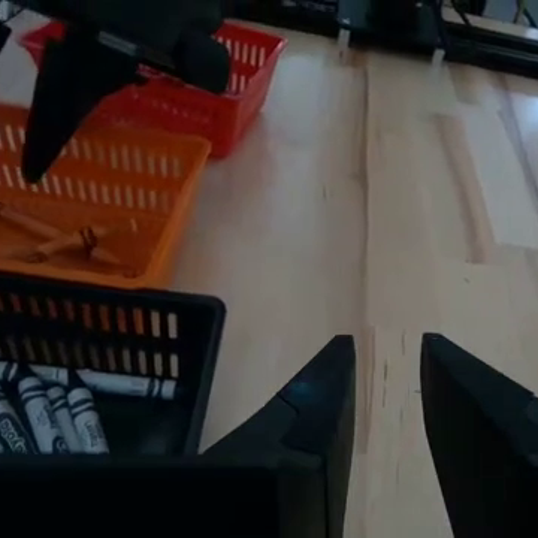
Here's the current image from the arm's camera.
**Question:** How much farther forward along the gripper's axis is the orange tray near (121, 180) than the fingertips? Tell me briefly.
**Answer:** Roughly 18.8 centimeters ahead of the tips.

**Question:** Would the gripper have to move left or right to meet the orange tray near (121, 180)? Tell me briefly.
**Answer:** Left, I think.

